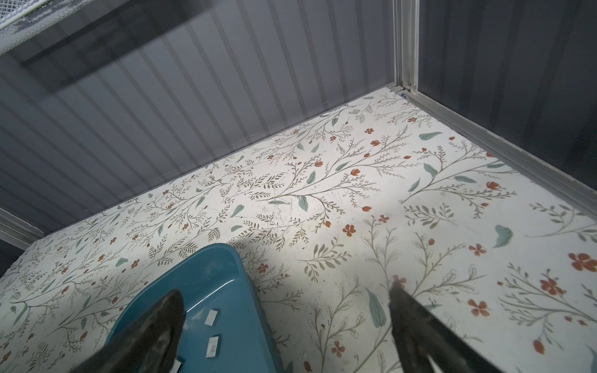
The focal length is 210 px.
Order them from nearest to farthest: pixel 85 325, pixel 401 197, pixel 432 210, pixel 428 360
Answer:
pixel 428 360 → pixel 432 210 → pixel 401 197 → pixel 85 325

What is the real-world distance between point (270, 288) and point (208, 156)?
1.458 feet

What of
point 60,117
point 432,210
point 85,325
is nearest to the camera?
point 432,210

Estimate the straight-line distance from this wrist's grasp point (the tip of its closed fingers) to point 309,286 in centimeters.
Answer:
17.1

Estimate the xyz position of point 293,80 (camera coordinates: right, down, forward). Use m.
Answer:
(0.015, -0.230, 0.511)

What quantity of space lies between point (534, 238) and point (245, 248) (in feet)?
1.08

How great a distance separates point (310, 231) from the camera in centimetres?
30.2

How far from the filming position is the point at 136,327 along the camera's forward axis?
7.1 centimetres

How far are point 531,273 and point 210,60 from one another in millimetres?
578

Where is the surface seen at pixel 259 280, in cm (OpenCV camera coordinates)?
(-3.7, 12.3, 27.9)

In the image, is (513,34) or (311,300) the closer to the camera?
(311,300)

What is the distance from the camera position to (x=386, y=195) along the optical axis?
11.61 inches

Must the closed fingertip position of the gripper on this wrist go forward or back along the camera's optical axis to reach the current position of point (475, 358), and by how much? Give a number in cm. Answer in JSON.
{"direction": "back", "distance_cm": 3.7}

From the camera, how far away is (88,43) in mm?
420

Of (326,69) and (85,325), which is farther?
(326,69)

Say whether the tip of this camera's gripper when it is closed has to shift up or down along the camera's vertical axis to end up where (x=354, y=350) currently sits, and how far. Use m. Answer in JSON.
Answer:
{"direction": "down", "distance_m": 0.096}

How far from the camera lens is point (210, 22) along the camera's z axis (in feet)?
1.39

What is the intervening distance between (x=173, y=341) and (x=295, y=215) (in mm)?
255

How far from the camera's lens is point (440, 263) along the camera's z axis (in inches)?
8.52

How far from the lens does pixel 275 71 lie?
494mm

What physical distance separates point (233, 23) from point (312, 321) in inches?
20.01

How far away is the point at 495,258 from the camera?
0.20 m

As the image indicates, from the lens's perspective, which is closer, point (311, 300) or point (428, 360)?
point (428, 360)

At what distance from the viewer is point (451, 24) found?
0.36 metres

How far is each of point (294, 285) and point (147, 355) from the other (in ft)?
0.67

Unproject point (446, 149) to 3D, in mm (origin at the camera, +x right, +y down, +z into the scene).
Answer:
(237, -45, 312)

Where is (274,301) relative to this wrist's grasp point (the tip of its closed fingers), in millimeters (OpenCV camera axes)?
(-14, 85, 158)
